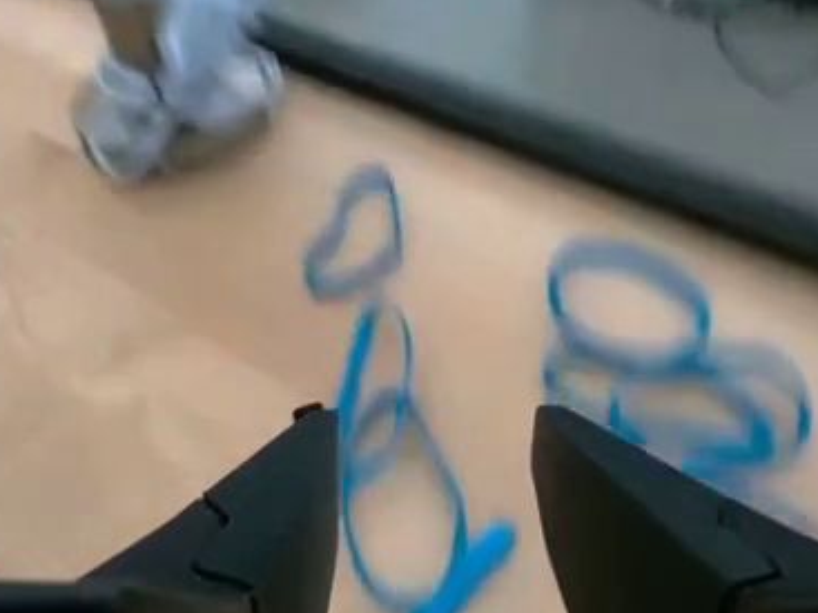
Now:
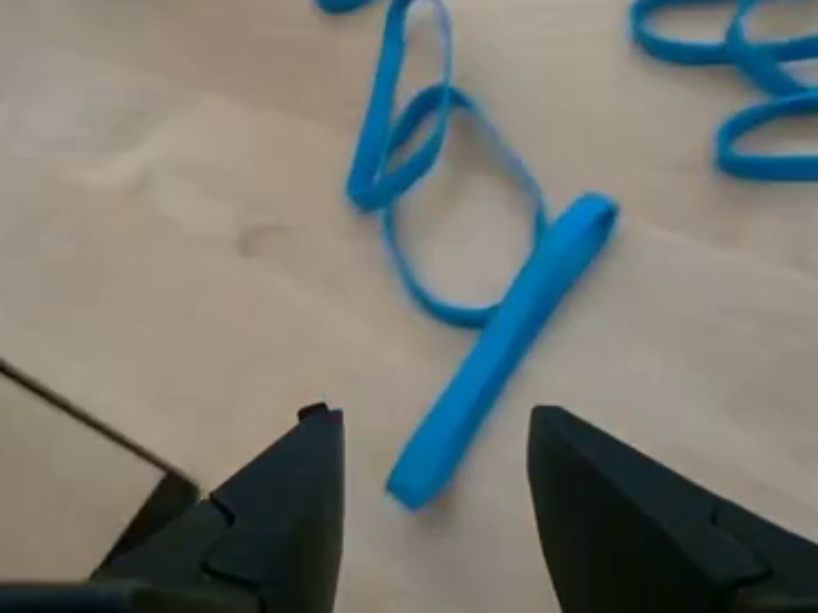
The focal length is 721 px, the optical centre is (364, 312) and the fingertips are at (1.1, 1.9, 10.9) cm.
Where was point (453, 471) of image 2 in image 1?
out of view
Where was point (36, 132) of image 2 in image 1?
[37, 329]
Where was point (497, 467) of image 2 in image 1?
out of view
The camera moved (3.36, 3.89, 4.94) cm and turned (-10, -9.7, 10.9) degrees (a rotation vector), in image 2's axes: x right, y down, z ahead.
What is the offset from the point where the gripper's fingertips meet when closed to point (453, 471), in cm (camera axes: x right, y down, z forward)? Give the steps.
Match in image 1: out of view, so can't triangulate
Depth ≈ 14.7 cm
Right of the camera = (x − centre x) × depth ÷ focal length = (453 − 364) × 14.7 ÷ 721 = 1.8 cm
Down from the camera = (y − centre y) × depth ÷ focal length = (471 − 312) × 14.7 ÷ 721 = 3.2 cm
From the fingertips = (right, down, depth) − fingertips = (1.8, 3.2, 14.7) − (1.1, 1.9, 10.9) = (0.7, 1.3, 3.8) cm
Would closing now pinch that exact spot? no
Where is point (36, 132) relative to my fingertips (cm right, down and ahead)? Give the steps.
Match in image 1: (37, 329)
Lens distortion: small
With the camera's turn undone = (37, 329) rotated by (10, 9.7, -10.9) degrees = (170, 253)
Disparity in x = 170 − 36 = 134 px
Pixels from centre = 170 − 364 = -194 px
Depth = (focal length × move right − pixels from centre × move ahead) ÷ disparity = (721 × 3.36 − (-194) × 4.94) ÷ 134 = (2422.56 − (-958.36)) ÷ 134 = 3380.92 ÷ 134 = 25.2 cm
Right of the camera = (x − centre x) × depth ÷ focal length = (36 − 364) × 25.2 ÷ 721 = -11.5 cm
Down from the camera = (y − centre y) × depth ÷ focal length = (132 − 312) × 25.2 ÷ 721 = -6.3 cm
From the fingertips = (right, down, depth) − fingertips = (-11.5, -6.3, 25.2) − (1.1, 1.9, 10.9) = (-12.6, -8.2, 14.3) cm
Would closing now pinch that exact spot? no
